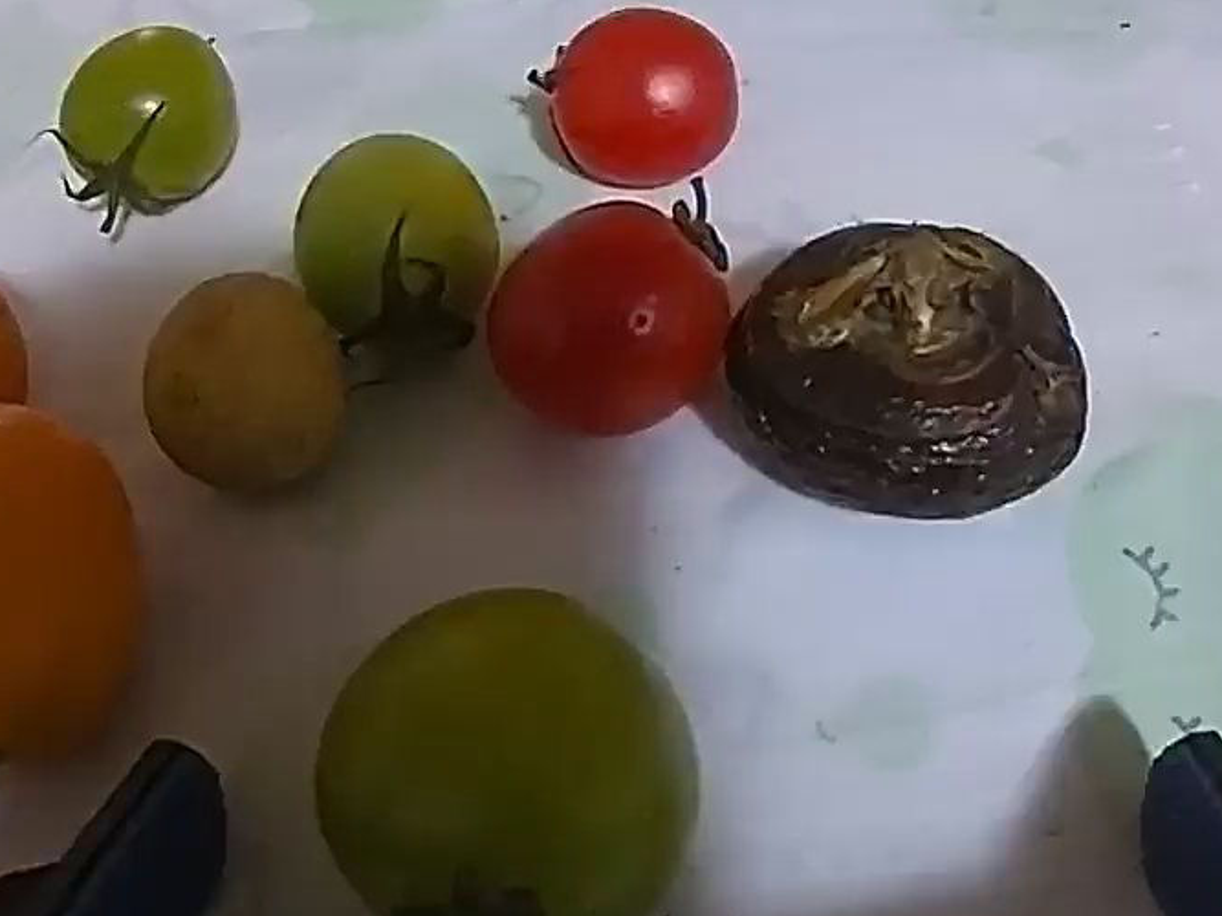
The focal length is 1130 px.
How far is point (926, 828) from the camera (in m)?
0.111
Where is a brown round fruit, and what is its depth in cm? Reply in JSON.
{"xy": [240, 383], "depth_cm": 12.3}
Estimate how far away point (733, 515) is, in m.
0.134
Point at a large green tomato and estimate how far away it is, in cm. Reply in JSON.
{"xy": [506, 768], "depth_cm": 8.8}
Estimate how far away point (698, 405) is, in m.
0.143
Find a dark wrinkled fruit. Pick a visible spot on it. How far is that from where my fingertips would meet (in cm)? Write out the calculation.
Where the fingertips would meet: at (677, 747), depth ≈ 12.9 cm
Dark wrinkled fruit: at (905, 369), depth ≈ 11.9 cm
Forward = object depth - fingertip depth = 11.9 - 12.9 = -1.0 cm
Right of the fingertips ≈ 2.4 cm
Down from the fingertips ≈ -4.4 cm
Distance = sqrt(forward^2 + right^2 + down^2) = sqrt((-1.0)^2 + 2.4^2 + (-4.4)^2) = 5.1 cm
